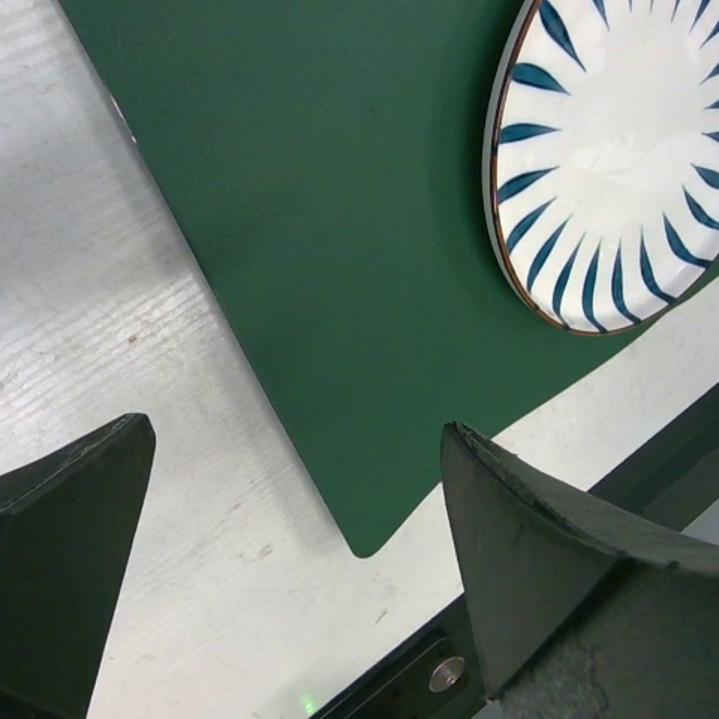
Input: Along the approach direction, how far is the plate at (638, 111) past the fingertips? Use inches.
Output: 7.6
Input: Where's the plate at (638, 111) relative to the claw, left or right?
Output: right
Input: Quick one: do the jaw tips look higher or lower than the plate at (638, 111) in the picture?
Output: lower
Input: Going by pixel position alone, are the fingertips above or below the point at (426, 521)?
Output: above
